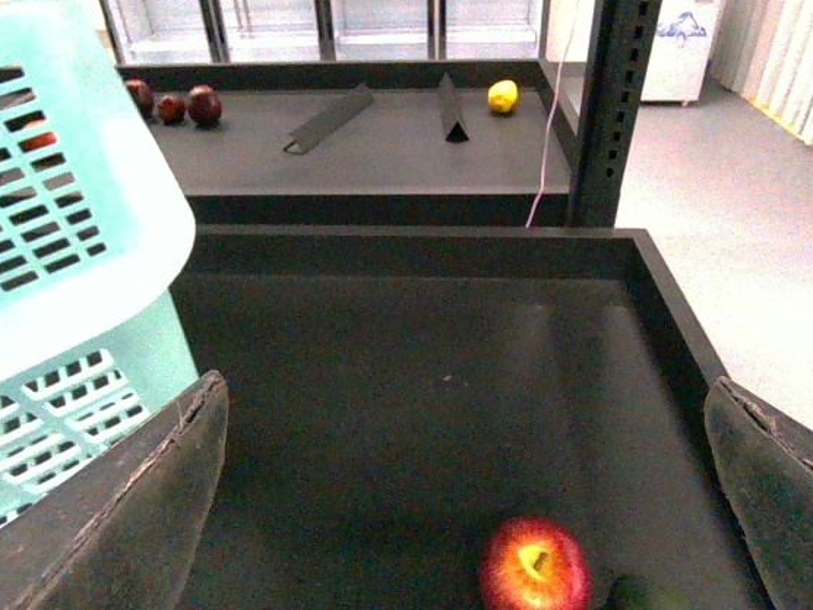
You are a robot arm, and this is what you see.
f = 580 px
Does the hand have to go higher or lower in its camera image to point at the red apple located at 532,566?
To point straight at the red apple located at 532,566, the robot's hand shifts in its camera picture down.
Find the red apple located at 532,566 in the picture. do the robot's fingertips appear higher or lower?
The robot's fingertips are higher in the picture.
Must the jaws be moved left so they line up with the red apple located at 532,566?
no
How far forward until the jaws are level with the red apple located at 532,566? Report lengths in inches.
Along the tool axis, the red apple located at 532,566 sits beyond the tool tip by 6.9 inches.
